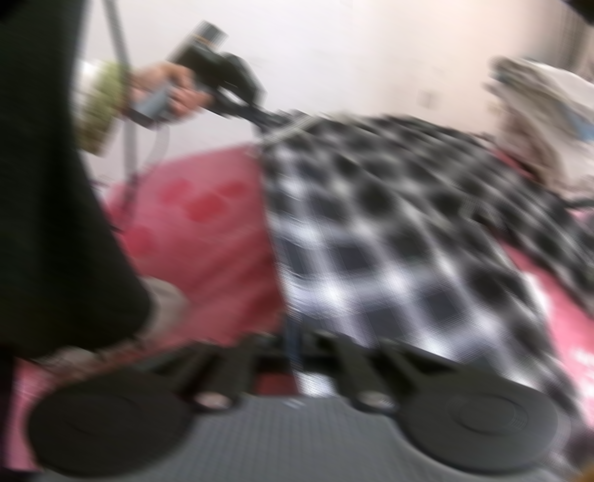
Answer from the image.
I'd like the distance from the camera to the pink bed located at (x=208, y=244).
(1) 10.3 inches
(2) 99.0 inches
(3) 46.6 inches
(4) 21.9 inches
(1)
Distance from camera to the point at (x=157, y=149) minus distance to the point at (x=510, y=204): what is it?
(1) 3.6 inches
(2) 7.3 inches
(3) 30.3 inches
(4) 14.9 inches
(3)
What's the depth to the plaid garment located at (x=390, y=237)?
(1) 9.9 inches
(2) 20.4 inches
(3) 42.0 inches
(1)
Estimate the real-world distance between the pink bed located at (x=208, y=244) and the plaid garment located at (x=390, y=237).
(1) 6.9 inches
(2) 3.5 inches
(1)
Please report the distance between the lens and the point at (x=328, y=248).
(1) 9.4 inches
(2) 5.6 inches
(1)
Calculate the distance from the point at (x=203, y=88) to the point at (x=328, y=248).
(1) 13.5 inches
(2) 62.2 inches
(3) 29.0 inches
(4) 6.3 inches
(1)
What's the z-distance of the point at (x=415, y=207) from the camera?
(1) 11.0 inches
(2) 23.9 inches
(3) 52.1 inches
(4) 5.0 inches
(1)
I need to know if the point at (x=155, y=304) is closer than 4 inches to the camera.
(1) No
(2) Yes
(1)
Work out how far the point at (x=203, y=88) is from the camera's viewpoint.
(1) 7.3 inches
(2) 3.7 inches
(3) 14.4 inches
(3)
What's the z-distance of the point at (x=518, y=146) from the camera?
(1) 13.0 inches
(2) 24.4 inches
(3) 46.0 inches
(1)
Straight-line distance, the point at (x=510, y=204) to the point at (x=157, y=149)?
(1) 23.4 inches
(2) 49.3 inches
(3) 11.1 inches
(2)
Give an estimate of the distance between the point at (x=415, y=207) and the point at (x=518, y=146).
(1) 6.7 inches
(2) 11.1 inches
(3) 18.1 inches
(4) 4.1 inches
(2)
